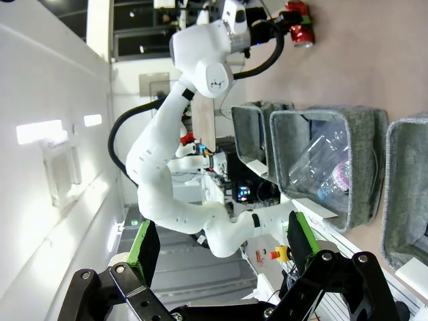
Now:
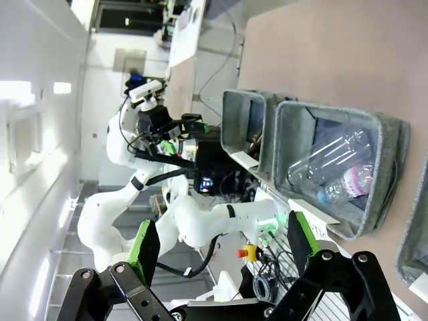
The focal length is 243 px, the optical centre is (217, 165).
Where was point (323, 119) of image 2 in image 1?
[315, 120]
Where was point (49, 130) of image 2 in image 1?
[86, 162]
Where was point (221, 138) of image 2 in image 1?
[237, 150]
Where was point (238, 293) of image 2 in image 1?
[274, 294]
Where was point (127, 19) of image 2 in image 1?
[141, 46]
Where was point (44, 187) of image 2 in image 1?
[89, 215]
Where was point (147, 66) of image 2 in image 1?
[172, 87]
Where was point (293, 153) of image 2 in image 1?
[294, 156]
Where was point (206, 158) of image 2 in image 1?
[239, 168]
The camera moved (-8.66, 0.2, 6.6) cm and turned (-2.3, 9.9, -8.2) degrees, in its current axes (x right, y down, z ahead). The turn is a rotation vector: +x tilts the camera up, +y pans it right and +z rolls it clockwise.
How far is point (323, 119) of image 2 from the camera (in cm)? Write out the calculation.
In image 1: (315, 120)
Lens distortion: too large to triangulate
Depth by eye ≈ 50.3 cm
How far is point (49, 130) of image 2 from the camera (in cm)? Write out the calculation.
In image 1: (86, 162)
Lens distortion: too large to triangulate
Depth by eye ≈ 284.4 cm
